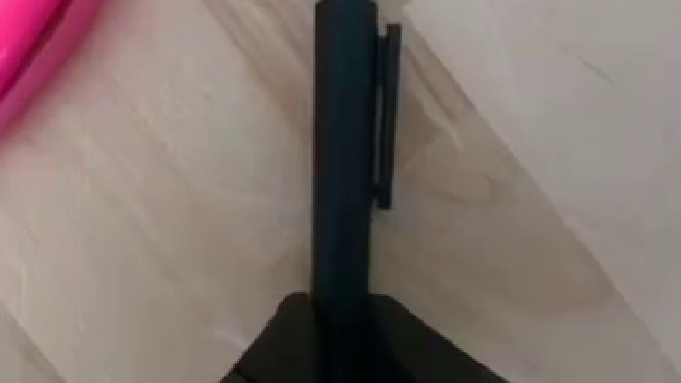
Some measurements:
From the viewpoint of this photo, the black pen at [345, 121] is 4 inches away.
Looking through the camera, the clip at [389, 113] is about 4 inches away.
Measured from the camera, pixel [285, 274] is 4 inches away.
